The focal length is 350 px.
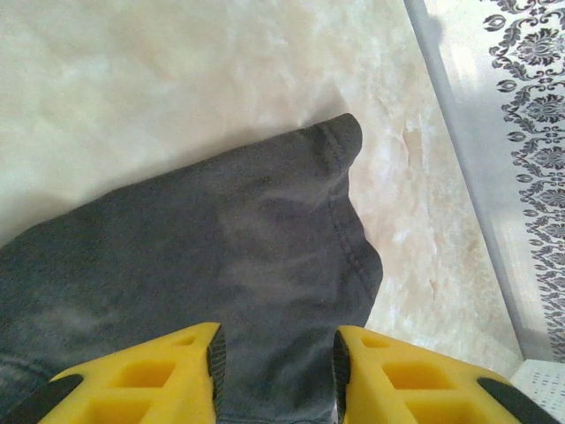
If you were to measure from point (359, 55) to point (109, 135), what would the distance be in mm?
174

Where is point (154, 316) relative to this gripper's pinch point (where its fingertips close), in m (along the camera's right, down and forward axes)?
(-0.058, 0.013, 0.069)

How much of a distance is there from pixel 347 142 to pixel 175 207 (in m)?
0.110

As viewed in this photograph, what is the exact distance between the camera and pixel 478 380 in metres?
0.063

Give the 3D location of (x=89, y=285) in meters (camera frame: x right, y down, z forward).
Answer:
(-0.077, 0.029, 0.142)

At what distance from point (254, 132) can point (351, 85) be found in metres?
0.089

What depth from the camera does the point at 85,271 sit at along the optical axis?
5.53 inches

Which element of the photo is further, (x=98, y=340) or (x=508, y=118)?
(x=508, y=118)

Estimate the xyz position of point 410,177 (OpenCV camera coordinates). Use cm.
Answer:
(11.6, -3.2, 29.8)

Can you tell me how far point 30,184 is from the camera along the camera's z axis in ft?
0.415

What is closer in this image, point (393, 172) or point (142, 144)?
point (142, 144)

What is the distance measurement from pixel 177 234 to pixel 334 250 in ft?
0.380

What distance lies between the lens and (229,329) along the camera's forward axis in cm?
19.2

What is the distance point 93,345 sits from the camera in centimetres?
14.1

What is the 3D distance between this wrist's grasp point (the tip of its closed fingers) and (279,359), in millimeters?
133

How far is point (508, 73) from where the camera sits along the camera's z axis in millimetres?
294

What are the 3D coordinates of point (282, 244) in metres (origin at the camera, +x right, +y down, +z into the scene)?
(0.003, 0.018, 0.210)

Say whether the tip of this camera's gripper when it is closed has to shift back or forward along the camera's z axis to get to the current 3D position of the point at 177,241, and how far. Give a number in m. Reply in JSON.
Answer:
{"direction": "forward", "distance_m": 0.072}

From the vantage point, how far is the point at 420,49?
28.6 cm

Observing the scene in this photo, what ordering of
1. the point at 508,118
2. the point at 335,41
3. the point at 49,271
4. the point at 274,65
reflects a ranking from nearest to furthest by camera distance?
1. the point at 49,271
2. the point at 274,65
3. the point at 335,41
4. the point at 508,118

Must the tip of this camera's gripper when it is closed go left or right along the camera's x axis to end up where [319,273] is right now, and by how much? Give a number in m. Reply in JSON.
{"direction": "right", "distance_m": 0.028}

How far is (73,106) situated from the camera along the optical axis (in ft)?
0.433

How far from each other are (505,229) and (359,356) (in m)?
0.466

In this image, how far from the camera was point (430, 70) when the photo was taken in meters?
0.303

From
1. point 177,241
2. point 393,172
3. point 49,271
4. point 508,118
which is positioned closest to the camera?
point 49,271

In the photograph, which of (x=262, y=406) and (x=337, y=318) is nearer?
(x=262, y=406)

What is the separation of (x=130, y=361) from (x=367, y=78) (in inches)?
9.21
